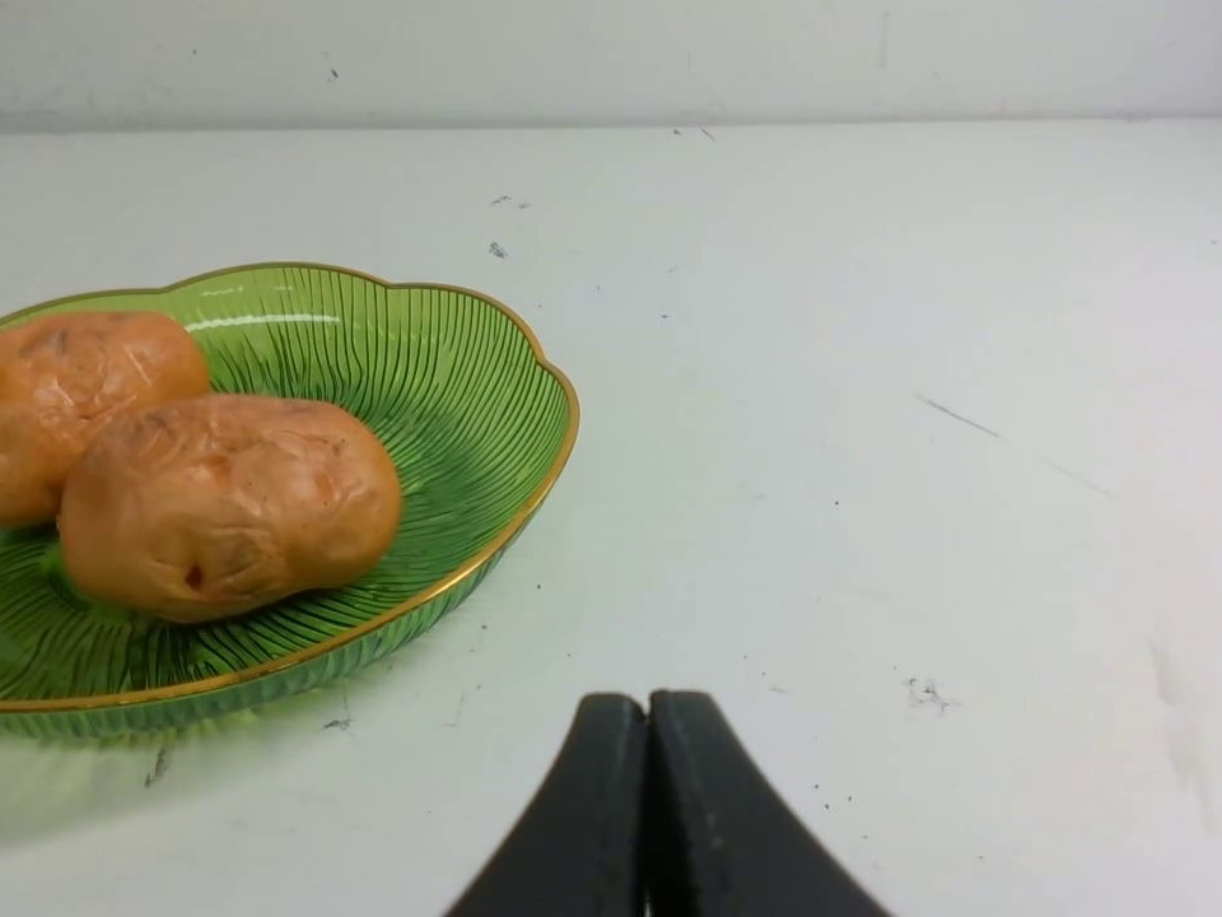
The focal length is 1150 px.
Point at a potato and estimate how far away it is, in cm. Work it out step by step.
Pixel: (231, 511)
Edges: (61, 540), (394, 466)
Span in the image = √((394 − 61)² + (540 − 466)²) = 341 px
Physical span ≈ 9.6 cm
Distance = focal length × physical span / span in the image = 1150 × 9.6 / 341 = 32.4 cm
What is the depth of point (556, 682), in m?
0.343
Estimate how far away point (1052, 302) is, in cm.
53.9
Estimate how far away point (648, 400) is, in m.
0.475
